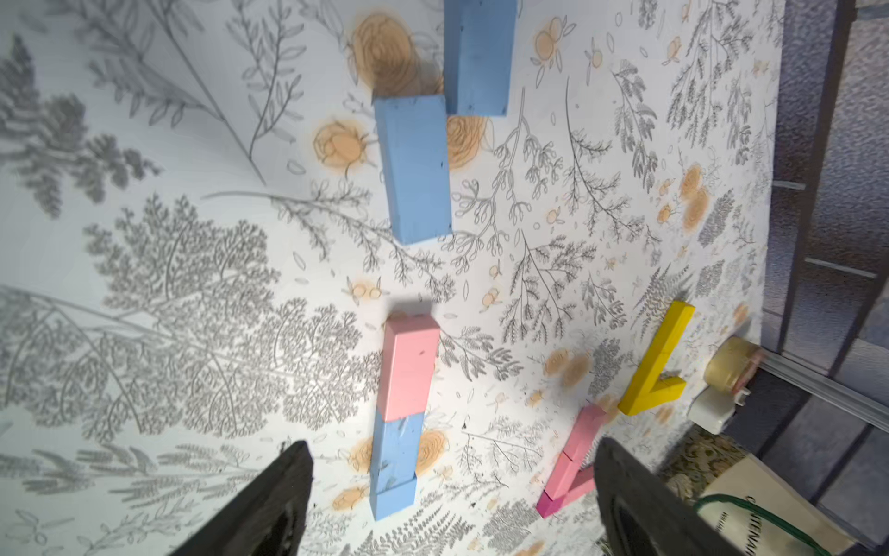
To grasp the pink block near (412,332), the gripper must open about 3.2cm.
